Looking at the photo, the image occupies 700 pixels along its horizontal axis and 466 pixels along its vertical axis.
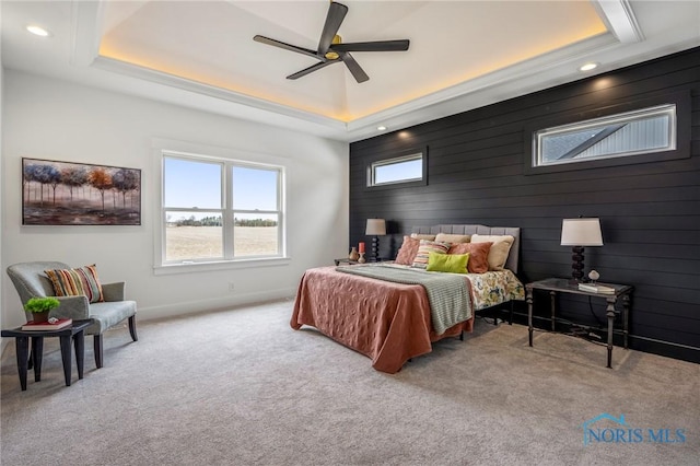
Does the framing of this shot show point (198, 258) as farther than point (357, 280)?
Yes

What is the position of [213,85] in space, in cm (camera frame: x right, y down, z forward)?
(-163, -177, 402)

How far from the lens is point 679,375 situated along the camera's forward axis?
2.60 metres

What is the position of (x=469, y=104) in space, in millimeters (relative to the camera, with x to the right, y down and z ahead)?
(1538, -1651, 4297)

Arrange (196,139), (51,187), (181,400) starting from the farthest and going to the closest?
(196,139) > (51,187) > (181,400)

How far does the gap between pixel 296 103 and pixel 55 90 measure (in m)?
2.70

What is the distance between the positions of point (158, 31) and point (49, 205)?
2123 mm

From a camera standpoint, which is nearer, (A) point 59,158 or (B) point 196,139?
(A) point 59,158

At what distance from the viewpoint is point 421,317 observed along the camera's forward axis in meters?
2.75

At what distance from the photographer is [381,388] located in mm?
2400

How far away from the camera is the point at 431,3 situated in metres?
3.38

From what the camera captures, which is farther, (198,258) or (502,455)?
(198,258)

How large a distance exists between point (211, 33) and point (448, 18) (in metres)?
2.51

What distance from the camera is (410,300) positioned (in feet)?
9.02

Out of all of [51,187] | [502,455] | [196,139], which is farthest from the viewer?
[196,139]

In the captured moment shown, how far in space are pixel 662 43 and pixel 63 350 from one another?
5.34 m

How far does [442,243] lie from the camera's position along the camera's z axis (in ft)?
13.5

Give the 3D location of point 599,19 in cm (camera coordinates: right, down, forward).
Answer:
(211, -180, 282)

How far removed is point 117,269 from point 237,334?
171 centimetres

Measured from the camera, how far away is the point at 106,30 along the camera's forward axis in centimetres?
316

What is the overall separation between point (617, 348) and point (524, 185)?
1902 mm

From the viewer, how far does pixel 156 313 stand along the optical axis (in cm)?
421

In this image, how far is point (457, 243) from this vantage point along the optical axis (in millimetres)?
4234
